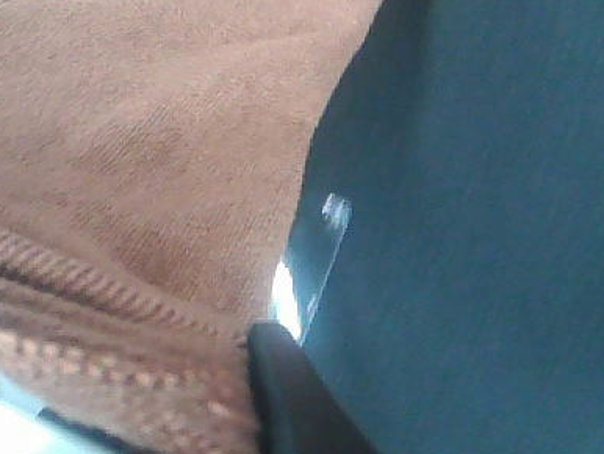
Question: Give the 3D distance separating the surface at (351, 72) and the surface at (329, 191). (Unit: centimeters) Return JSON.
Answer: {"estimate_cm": 5.9}

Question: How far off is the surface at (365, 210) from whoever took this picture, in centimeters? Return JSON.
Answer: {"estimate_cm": 38.2}

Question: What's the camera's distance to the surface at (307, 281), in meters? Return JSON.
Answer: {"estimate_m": 0.387}

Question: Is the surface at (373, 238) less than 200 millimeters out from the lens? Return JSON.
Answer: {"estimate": false}

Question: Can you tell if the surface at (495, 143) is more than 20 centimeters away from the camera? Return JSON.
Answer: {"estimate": true}

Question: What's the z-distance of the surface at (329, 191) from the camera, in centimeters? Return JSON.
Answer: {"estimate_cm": 38.3}

